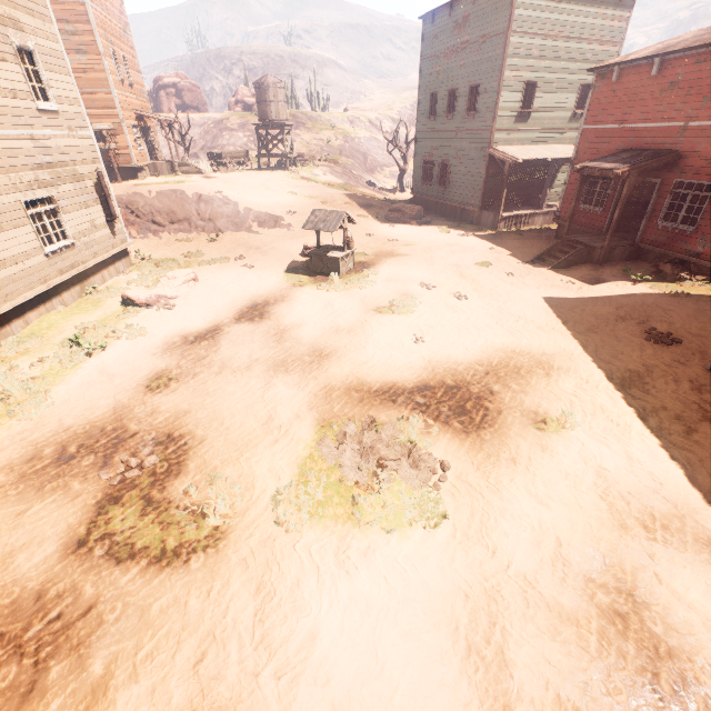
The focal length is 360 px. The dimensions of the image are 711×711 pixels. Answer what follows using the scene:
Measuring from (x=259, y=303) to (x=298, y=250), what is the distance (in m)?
6.58

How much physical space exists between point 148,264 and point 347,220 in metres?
9.09

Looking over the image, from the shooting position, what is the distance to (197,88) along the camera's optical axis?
2057 inches

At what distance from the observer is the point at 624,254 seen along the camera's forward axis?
14297 millimetres

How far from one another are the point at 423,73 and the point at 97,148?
2036cm

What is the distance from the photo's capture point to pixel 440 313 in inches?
434

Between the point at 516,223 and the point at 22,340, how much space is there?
896 inches

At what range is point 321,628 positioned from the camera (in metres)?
4.08

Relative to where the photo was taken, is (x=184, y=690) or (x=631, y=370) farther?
(x=631, y=370)

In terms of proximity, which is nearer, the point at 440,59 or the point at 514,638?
the point at 514,638

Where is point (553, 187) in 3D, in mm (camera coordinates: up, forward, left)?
(10689, 22578, -12594)

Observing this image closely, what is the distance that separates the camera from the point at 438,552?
4.80 meters

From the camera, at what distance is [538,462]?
602cm

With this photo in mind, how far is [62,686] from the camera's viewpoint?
369 centimetres

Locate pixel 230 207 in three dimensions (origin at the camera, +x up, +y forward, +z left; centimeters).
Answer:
(870, 2086, 733)

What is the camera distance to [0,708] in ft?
11.6

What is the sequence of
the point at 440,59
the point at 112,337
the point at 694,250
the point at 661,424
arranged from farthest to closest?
1. the point at 440,59
2. the point at 694,250
3. the point at 112,337
4. the point at 661,424

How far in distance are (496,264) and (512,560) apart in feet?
42.0

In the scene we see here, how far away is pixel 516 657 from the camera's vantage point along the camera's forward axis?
382 centimetres

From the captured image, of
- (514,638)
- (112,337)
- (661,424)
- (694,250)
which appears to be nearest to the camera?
(514,638)

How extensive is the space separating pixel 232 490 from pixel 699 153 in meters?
17.4

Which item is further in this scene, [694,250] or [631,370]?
[694,250]

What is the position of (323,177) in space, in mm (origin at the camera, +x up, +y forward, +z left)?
(16066, 32031, 2853)
